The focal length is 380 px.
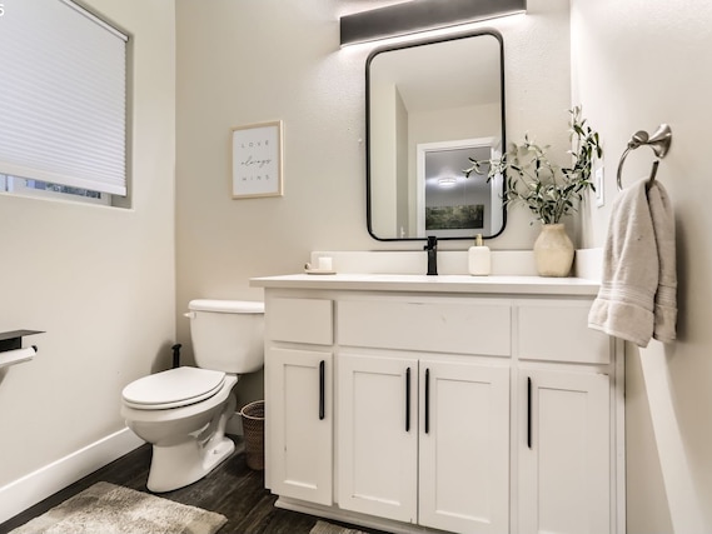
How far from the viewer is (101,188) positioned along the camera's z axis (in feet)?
6.12

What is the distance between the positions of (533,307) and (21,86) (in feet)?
7.02

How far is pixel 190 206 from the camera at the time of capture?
2.22 m

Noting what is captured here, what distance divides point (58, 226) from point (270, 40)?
140cm

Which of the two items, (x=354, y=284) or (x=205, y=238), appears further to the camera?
(x=205, y=238)

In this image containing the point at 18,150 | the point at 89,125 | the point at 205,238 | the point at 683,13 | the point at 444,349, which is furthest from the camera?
the point at 205,238

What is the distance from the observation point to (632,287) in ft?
2.67

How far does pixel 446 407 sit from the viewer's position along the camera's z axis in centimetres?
127

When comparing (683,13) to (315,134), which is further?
(315,134)

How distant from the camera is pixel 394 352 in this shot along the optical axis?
1.33 metres

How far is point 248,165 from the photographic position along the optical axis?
6.87 feet

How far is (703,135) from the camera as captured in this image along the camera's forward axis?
0.71 m

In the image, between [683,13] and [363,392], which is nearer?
[683,13]

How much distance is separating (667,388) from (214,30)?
2.56 meters

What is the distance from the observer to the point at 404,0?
1.82 m

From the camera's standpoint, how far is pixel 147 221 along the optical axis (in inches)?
81.3

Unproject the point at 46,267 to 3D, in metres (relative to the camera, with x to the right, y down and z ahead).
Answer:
(-1.30, 0.00, 1.58)

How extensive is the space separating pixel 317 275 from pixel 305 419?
2.15 feet

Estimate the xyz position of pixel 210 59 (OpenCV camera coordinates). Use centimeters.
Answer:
(-83, -119, 217)

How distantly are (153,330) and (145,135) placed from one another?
108 cm

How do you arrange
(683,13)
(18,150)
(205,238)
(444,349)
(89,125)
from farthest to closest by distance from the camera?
(205,238) > (89,125) > (18,150) > (444,349) > (683,13)

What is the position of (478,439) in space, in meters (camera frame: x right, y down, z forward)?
(0.39, 0.56, 1.24)

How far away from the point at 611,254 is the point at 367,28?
61.7 inches
